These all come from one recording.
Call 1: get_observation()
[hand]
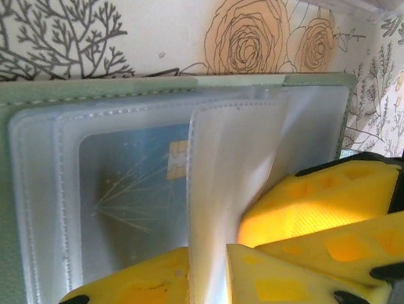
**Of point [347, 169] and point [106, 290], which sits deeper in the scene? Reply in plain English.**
From the camera's viewpoint, the farther of point [347, 169] and point [106, 290] is point [347, 169].

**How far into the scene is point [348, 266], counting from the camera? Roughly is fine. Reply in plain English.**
As far as I can tell, point [348, 266] is 8 cm from the camera.

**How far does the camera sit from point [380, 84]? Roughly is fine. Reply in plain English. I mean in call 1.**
Point [380, 84] lies at roughly 18 cm from the camera.

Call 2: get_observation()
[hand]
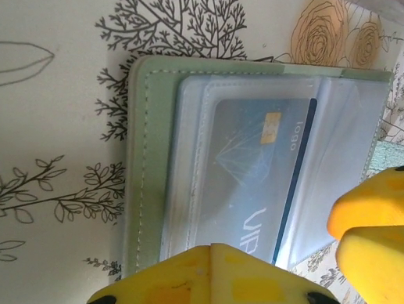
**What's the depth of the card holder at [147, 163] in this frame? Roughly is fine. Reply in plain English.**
The camera sees the card holder at [147, 163] at a depth of 8 cm.

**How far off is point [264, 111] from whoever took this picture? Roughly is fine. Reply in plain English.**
The distance between the camera and point [264, 111] comes out to 10 cm.

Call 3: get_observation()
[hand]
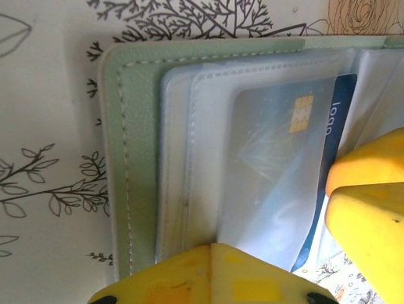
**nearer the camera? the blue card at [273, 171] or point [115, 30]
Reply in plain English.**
Depth-wise, of the blue card at [273, 171] and point [115, 30], the nearer is point [115, 30].

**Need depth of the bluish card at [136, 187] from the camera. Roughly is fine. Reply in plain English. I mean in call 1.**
From the lens, the bluish card at [136, 187] is about 9 cm away.

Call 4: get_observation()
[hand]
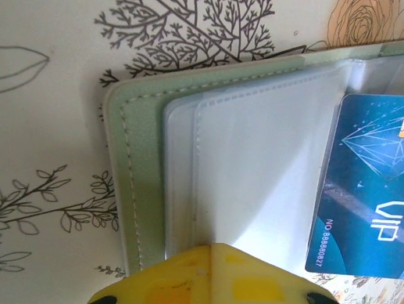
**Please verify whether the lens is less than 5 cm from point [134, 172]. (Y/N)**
N.

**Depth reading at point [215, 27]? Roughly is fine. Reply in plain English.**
The camera sees point [215, 27] at a depth of 7 cm.

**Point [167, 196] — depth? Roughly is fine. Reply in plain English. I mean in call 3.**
The scene depth at point [167, 196] is 8 cm.

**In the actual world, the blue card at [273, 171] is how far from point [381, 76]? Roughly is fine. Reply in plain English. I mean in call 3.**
A straight line from the blue card at [273, 171] to point [381, 76] would be 6 cm long.

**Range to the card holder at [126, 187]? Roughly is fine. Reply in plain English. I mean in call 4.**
The estimated depth of the card holder at [126, 187] from the camera is 7 cm.

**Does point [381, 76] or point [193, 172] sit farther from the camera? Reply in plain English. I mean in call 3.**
Out of point [381, 76] and point [193, 172], the one further from the camera is point [381, 76].

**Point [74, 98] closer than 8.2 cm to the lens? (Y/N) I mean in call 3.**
Y.

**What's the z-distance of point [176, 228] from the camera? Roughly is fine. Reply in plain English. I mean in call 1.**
Relative to the camera, point [176, 228] sits at a depth of 10 cm.

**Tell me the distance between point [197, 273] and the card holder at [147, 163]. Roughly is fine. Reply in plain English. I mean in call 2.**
The segment joining point [197, 273] and the card holder at [147, 163] has a length of 3 cm.

